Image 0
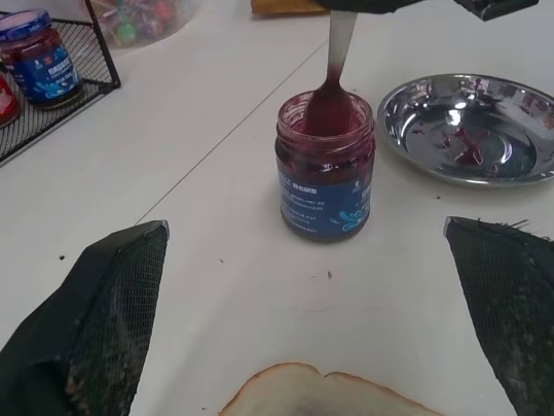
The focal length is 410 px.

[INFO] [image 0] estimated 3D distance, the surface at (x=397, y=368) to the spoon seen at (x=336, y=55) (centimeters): 15.6
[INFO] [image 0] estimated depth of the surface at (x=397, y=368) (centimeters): 20.0
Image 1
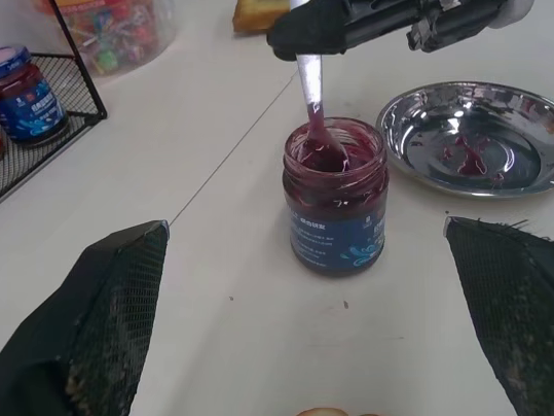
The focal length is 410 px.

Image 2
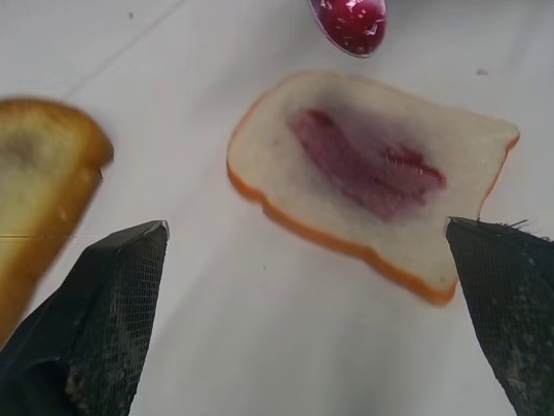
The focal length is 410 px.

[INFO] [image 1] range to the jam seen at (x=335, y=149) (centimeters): 21.9
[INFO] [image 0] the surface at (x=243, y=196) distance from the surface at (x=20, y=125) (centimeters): 26.4
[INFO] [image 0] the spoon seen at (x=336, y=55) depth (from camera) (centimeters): 19.8
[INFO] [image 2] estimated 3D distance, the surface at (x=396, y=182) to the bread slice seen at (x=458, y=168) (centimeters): 3.3
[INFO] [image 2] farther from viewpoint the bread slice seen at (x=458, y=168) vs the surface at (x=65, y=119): surface at (x=65, y=119)
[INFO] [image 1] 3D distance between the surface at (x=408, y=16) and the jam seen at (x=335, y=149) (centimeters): 7.2
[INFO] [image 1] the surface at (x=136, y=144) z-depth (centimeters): 38.8
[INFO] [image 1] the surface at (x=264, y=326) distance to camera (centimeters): 23.3
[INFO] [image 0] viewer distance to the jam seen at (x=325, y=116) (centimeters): 21.6
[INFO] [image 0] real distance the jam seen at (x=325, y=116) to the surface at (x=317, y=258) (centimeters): 8.8
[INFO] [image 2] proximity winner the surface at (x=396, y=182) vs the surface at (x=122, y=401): surface at (x=122, y=401)
